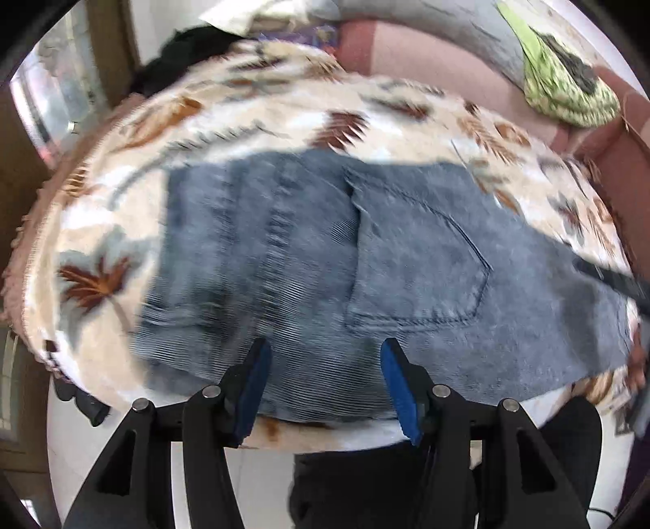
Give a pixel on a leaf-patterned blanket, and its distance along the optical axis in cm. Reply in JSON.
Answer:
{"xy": [284, 106], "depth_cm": 29.8}

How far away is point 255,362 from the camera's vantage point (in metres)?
0.092

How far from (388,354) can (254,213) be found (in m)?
0.114

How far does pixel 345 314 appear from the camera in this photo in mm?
137

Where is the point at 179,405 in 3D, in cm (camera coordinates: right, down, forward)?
(-5.2, 4.5, 7.0)

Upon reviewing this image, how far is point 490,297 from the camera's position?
17.1 cm

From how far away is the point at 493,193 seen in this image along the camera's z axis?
0.269 meters

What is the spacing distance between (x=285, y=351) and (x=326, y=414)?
1.66 inches

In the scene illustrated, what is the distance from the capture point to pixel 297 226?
14.6cm

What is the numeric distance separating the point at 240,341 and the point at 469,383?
0.477 ft

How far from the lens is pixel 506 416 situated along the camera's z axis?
5.5 centimetres

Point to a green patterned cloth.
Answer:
(569, 90)

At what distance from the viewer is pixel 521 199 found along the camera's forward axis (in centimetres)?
27.6

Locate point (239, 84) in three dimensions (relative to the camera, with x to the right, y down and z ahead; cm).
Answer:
(-14.9, -34.2, 31.9)

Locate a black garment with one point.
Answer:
(191, 45)

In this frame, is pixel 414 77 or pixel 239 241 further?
pixel 414 77

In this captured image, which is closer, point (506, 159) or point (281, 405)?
point (281, 405)

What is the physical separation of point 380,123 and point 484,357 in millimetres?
327

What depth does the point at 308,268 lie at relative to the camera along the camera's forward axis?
138mm

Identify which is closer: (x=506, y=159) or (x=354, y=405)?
(x=354, y=405)
